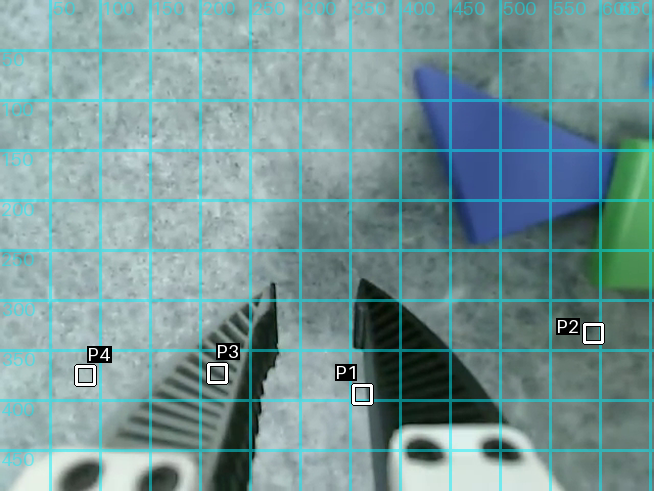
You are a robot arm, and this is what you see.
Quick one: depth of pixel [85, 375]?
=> Approximately 139 mm
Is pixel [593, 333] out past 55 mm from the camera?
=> Yes
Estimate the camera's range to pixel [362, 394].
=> Approximately 129 mm
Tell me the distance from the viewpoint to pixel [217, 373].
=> Approximately 93 mm
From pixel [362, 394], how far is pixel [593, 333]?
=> Approximately 62 mm
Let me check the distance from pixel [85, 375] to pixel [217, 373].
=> Approximately 69 mm
